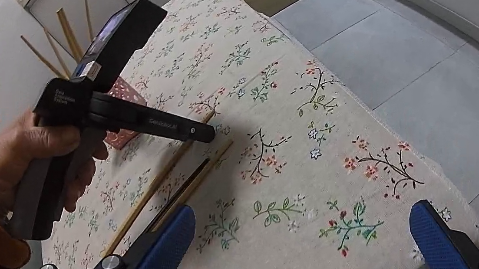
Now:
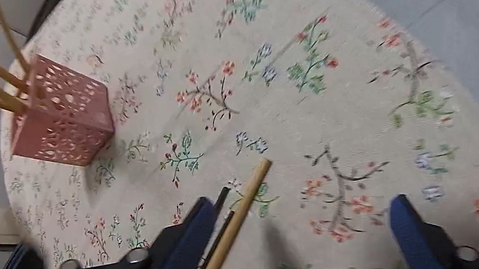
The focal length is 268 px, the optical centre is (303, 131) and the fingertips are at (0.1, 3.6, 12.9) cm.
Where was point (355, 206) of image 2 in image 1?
[267, 161]
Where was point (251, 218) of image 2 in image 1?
[211, 172]
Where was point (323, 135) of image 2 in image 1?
[260, 123]
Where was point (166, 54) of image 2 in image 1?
[189, 83]
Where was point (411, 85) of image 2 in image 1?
[313, 93]
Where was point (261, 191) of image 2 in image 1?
[222, 156]
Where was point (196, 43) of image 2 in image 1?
[207, 77]
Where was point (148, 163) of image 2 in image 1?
[162, 143]
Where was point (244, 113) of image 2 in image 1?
[223, 114]
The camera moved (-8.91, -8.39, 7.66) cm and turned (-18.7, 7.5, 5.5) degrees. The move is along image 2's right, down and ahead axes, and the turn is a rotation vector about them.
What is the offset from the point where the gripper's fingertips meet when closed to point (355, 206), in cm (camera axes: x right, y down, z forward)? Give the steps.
Match in image 1: (267, 161)
Lens distortion: small
With the camera's turn undone = (267, 161) rotated by (18.7, -7.5, -5.5) degrees = (228, 77)
Disparity in y = 77 - 206 = -129 px
Pixels from centre = 77 - 131 = -54 px
Depth = (focal length * move down - pixels from centre * move ahead) / disparity = (268 * (-8.39) - (-54) * 7.66) / (-129) = (-2248.52 - (-413.64)) / (-129) = -1834.88 / (-129) = 14.2 cm
Right of the camera ~ 2.9 cm
Down from the camera ~ 4.2 cm
From the fingertips = (right, down, depth) - fingertips = (2.9, 4.2, 14.2) - (0.1, 3.6, 12.9) = (2.8, 0.6, 1.3) cm
Is that point where the fingertips would close? maybe
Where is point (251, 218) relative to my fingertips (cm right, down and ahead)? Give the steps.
Match in image 1: (211, 172)
Lens distortion: small
With the camera's turn undone = (211, 172) rotated by (18.7, -7.5, -5.5) degrees = (170, 95)
Disparity in y = 95 - 218 = -123 px
Pixels from centre = 95 - 131 = -36 px
Depth = (focal length * move down - pixels from centre * move ahead) / disparity = (268 * (-8.39) - (-36) * 7.66) / (-123) = (-2248.52 - (-275.76)) / (-123) = -1972.76 / (-123) = 16.0 cm
Right of the camera ~ -3.3 cm
Down from the camera ~ 5.5 cm
From the fingertips = (right, down, depth) - fingertips = (-3.3, 5.5, 16.0) - (0.1, 3.6, 12.9) = (-3.4, 1.9, 3.1) cm
Is that point where the fingertips would close? no
